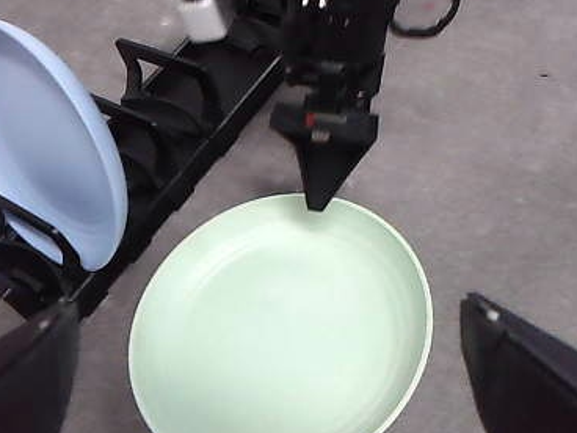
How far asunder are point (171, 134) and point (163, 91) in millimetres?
61

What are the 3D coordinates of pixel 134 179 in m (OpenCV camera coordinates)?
(-0.125, -0.030, 0.573)

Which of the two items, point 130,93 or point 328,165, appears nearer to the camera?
point 328,165

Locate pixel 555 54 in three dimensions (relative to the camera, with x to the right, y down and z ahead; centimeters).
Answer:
(21.2, -12.9, 56.6)

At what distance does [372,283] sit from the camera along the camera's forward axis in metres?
0.481

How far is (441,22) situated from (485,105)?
105mm

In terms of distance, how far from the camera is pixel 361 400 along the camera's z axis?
438mm

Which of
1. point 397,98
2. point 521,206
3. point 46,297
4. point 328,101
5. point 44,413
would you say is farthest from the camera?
point 397,98

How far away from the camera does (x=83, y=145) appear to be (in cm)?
48.8

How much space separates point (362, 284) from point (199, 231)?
0.125m

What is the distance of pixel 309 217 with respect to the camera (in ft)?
1.684

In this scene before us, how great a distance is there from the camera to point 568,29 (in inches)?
22.72

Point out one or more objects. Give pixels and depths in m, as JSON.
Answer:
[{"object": "blue plate", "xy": [25, 135], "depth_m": 0.538}, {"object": "rack", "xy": [182, 105], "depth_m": 0.617}, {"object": "green plate", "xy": [283, 341], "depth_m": 0.479}]

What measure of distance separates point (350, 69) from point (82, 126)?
7.35 inches

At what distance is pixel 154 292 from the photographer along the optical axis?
50.1 cm

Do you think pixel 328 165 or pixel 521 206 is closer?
pixel 328 165

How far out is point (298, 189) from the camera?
0.553m

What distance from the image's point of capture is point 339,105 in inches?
16.98
